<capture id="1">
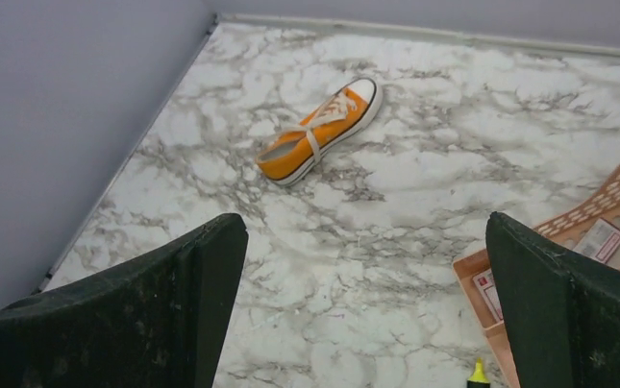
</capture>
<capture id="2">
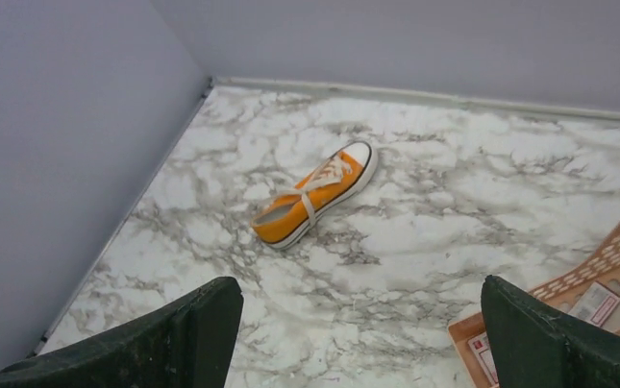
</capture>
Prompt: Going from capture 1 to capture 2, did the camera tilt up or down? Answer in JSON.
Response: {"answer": "up"}

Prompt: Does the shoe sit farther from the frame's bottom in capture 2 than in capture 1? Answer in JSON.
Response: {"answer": "no"}

